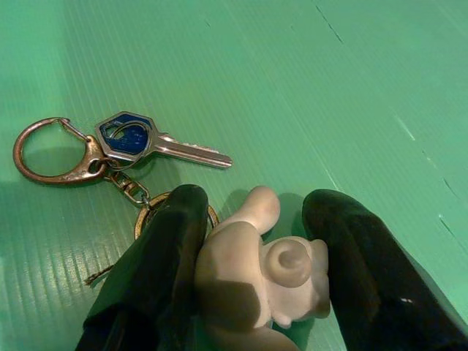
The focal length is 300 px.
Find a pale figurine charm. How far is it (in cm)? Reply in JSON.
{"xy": [256, 273], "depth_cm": 7.6}
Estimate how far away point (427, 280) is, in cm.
6.2
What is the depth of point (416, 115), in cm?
15.0
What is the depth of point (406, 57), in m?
0.17
